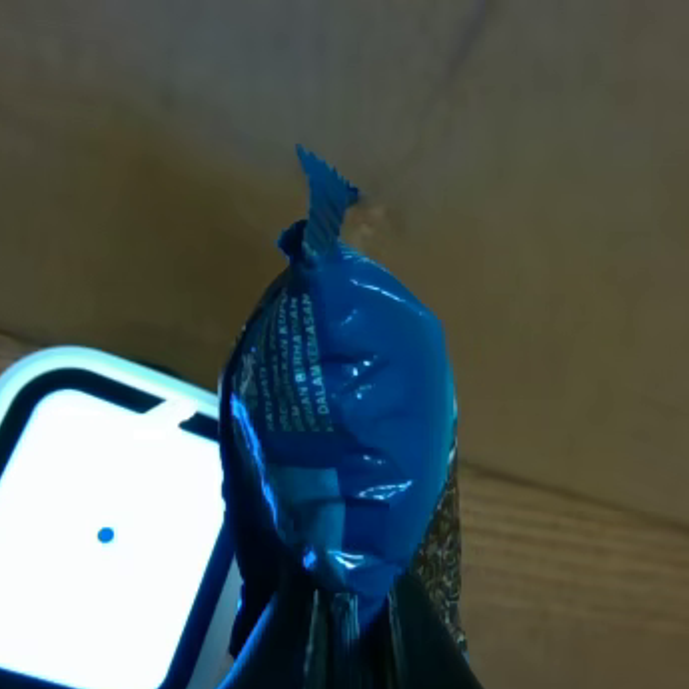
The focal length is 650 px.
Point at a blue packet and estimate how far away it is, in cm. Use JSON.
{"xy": [338, 382], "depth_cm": 8.7}
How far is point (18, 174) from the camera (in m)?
0.217
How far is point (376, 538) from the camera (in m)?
0.082
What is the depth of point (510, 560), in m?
0.319
